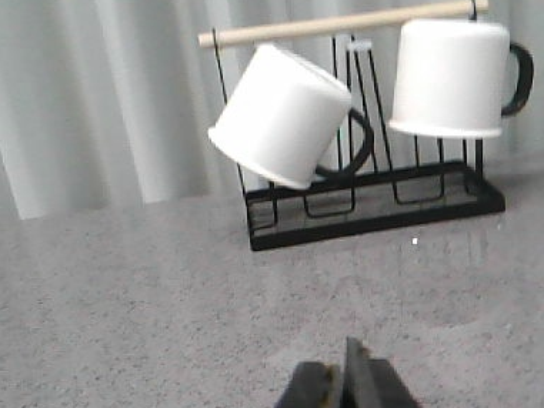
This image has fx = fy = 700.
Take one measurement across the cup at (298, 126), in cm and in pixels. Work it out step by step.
Actual size ≈ 12.4 cm
Edge pixels: (234, 89), (361, 163)
Apparent size = √((361 − 234)² + (163 − 89)²) = 147 px
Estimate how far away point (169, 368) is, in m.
0.447
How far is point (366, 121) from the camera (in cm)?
58.4
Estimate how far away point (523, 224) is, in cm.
59.6
